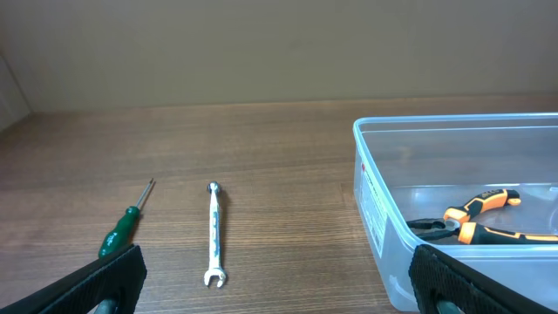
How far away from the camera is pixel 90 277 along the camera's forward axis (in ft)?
0.23

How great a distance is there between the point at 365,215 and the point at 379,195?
0.264 feet

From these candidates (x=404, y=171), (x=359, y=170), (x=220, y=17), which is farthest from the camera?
(x=220, y=17)

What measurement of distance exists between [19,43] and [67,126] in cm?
18.1

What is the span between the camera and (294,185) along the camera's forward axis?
38.1 cm

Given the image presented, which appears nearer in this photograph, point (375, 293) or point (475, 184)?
point (375, 293)

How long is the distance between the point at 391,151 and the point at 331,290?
0.17 meters

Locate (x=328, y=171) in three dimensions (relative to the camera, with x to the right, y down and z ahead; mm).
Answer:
(68, 19, 405)

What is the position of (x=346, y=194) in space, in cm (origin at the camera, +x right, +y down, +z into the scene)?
(8.5, 4.7, 36.5)

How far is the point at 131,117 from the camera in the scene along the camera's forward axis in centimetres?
57.4

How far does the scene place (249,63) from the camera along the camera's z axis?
22.54 inches

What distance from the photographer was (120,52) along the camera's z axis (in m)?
0.56

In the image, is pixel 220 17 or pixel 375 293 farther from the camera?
pixel 220 17

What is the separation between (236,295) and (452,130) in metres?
0.29

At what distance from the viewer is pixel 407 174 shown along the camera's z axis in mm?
355

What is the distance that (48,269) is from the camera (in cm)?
28.2

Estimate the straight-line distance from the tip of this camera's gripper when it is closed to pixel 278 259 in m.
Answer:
0.20

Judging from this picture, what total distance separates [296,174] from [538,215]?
0.945 ft

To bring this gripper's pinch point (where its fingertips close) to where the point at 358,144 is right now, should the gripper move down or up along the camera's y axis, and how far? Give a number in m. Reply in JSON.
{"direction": "up", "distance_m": 0.047}

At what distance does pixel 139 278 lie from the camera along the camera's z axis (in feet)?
0.30

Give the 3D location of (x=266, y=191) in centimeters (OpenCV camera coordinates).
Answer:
(-1.8, 4.4, 37.2)

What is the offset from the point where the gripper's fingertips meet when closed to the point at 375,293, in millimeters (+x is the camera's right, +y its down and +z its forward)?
(87, 88, 158)

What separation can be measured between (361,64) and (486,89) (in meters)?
0.30

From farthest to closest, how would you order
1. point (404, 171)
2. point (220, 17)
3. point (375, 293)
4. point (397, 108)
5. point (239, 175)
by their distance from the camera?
1. point (397, 108)
2. point (220, 17)
3. point (239, 175)
4. point (404, 171)
5. point (375, 293)

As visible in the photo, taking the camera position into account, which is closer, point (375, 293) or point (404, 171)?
point (375, 293)

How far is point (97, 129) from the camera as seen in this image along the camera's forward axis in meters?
0.54

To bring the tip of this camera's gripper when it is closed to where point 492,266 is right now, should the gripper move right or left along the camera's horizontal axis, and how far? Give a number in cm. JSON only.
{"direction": "right", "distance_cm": 14.0}
